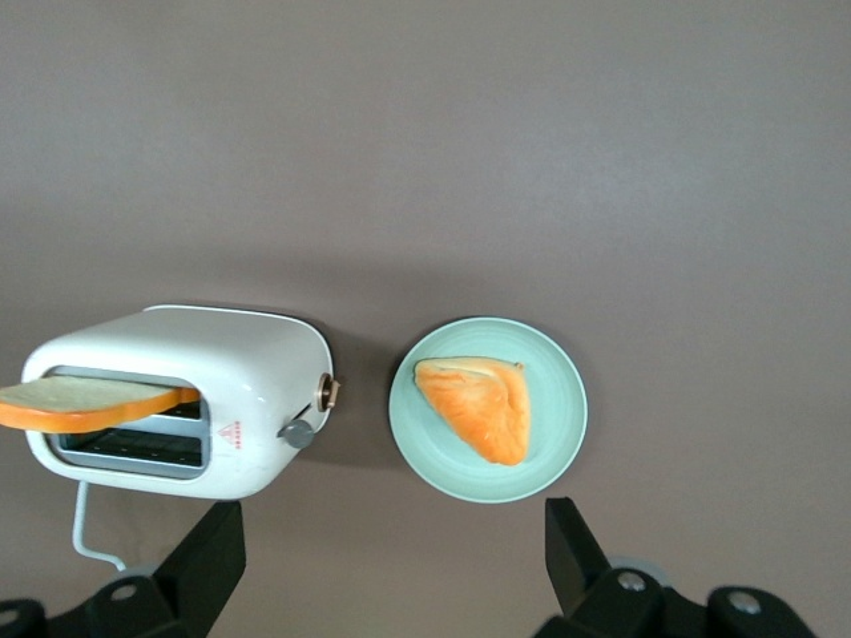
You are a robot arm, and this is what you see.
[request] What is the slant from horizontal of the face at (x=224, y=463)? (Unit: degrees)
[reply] 2°
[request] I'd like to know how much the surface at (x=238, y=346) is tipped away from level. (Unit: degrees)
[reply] 88°
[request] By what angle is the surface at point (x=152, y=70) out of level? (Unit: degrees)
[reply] 0°
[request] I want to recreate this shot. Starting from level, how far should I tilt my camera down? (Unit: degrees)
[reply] 77°
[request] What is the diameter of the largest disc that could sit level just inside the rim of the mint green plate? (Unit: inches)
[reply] 7.5 inches
